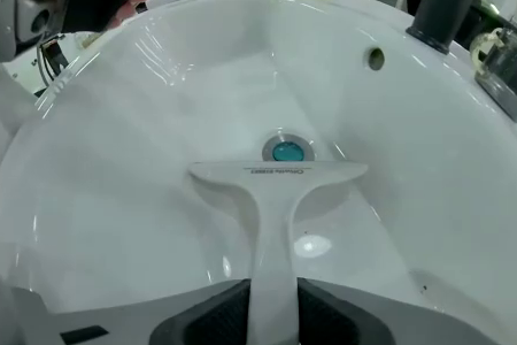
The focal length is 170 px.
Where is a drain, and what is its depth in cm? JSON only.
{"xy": [284, 146], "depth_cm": 19.5}
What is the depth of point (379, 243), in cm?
14.8
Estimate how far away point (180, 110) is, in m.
0.208
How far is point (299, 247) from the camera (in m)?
0.155
